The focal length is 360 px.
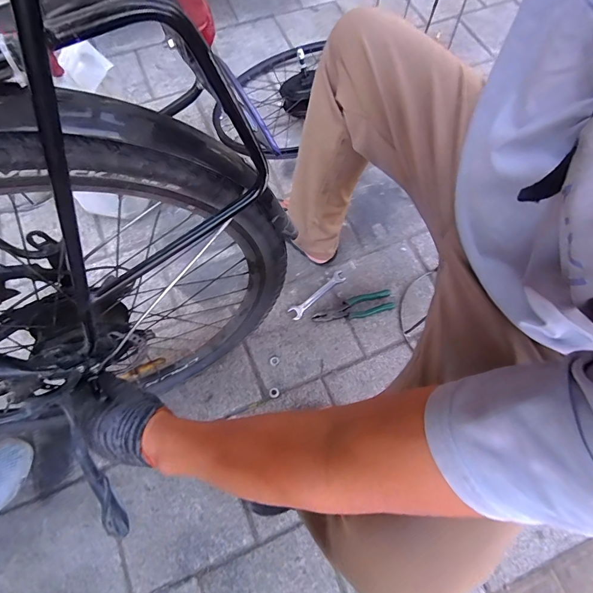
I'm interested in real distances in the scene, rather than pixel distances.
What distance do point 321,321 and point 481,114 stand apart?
0.577 m

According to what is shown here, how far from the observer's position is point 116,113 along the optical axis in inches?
12.05

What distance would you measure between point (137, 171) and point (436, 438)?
1.082ft

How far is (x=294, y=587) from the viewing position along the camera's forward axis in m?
0.673

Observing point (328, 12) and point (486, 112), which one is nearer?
point (486, 112)

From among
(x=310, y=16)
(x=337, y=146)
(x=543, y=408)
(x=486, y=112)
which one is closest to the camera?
(x=543, y=408)

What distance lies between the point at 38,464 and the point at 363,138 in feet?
3.018

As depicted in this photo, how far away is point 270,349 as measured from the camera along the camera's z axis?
84.8 cm

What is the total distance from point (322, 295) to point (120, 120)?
2.104ft

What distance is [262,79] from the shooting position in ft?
3.841

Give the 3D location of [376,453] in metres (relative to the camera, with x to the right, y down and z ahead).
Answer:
(0.056, 0.110, 0.250)

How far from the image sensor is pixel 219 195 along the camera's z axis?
0.405 meters

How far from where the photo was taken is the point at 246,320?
0.704 m

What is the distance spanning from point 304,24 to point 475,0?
64.0 centimetres

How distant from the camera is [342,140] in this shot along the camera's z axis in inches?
25.46

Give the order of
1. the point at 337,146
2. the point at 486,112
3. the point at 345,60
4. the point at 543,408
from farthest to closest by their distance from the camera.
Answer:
the point at 337,146, the point at 345,60, the point at 486,112, the point at 543,408

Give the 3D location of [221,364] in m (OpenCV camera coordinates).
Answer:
(-0.176, 0.161, 0.837)

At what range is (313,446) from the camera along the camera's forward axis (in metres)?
0.287

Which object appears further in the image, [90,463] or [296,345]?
[296,345]

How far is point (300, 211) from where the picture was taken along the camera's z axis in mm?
828

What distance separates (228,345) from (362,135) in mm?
479

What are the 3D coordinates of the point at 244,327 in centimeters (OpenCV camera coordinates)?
(-10.5, 6.2, 72.0)

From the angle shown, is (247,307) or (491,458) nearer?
(491,458)
